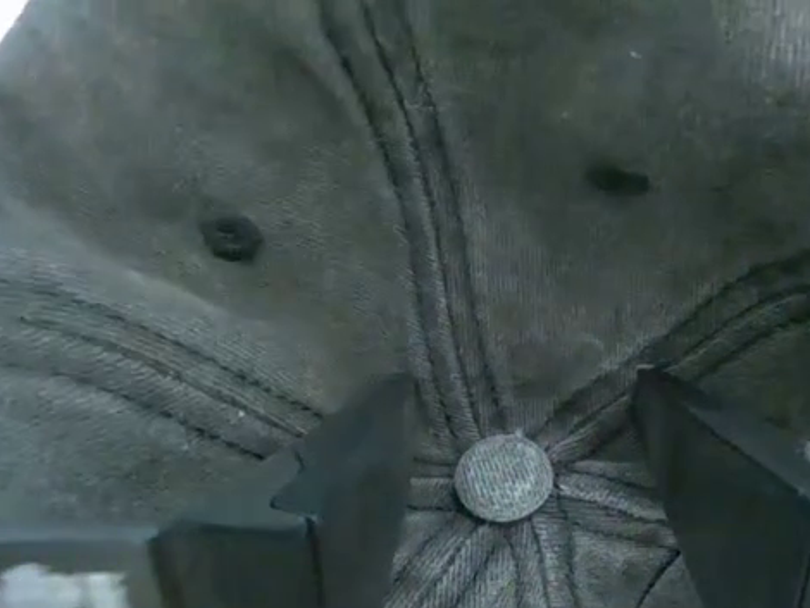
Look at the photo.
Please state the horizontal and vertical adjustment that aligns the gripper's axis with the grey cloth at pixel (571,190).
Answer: right by 0.5 centimetres, up by 4.0 centimetres
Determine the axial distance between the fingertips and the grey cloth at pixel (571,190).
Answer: 0.9 centimetres
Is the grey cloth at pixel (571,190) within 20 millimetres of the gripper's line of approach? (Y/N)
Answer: N
